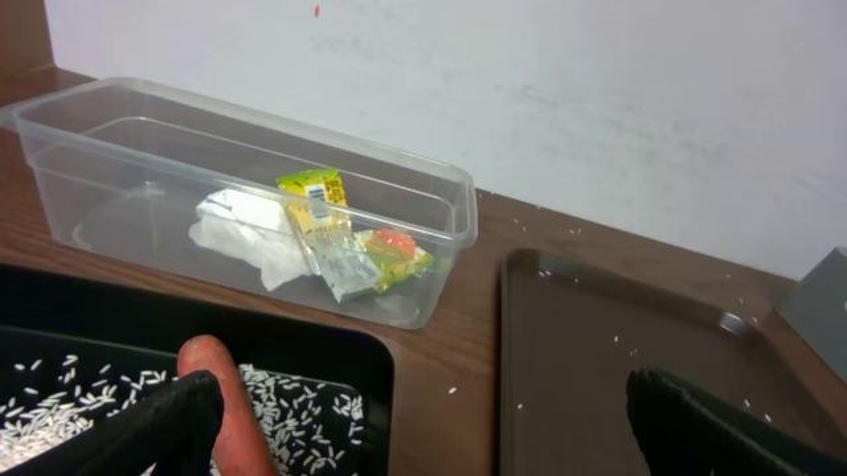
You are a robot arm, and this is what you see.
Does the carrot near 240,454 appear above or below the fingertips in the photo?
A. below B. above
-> A.
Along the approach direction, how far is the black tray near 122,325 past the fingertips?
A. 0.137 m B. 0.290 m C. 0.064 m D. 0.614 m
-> A.
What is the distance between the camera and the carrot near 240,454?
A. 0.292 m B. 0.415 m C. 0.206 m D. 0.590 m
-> C.
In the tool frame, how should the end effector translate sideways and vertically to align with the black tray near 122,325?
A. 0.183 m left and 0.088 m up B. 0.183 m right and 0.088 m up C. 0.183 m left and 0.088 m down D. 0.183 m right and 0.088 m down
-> C.
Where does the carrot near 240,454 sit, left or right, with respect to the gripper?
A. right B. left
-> B.
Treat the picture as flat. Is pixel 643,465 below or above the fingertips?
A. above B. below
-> B.
